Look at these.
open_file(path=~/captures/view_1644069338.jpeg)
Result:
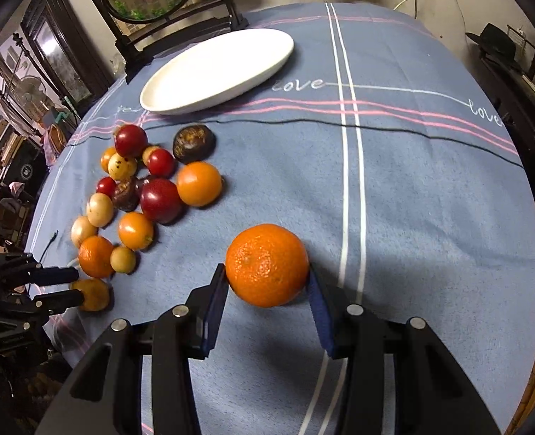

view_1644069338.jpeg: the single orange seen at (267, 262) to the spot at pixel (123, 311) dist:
16.4 centimetres.
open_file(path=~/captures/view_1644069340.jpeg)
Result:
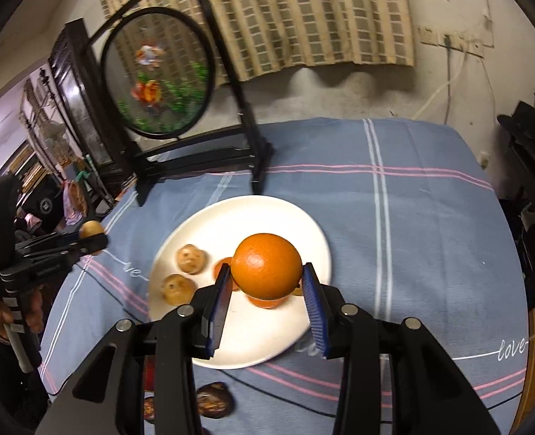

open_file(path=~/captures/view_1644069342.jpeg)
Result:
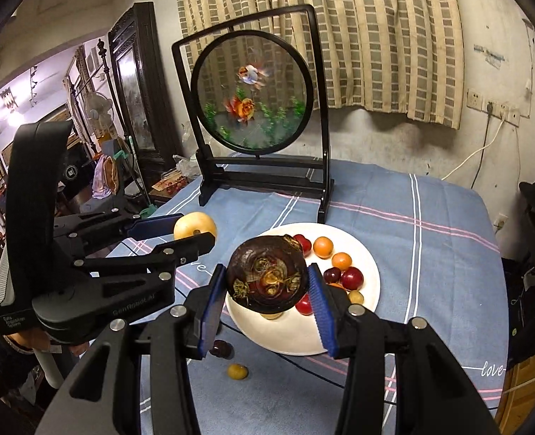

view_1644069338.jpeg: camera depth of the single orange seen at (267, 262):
10.0 centimetres.
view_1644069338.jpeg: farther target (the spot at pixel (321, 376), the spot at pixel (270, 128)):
The spot at pixel (270, 128).
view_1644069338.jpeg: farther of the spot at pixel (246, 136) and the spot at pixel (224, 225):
The spot at pixel (246, 136).
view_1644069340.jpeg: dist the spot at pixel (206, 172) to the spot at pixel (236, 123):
70.7 centimetres.
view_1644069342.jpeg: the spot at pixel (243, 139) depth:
50.3 centimetres.
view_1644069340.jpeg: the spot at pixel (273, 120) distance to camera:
105.0 centimetres.
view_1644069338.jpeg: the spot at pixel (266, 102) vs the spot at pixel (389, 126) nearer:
The spot at pixel (389, 126).
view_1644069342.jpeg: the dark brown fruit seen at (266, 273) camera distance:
10.6 centimetres.
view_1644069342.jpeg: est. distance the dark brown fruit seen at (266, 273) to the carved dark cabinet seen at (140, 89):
170.6 centimetres.
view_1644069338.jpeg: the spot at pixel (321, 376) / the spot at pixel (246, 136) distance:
21.5 centimetres.
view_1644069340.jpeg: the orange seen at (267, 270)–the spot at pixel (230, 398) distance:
18.9 centimetres.
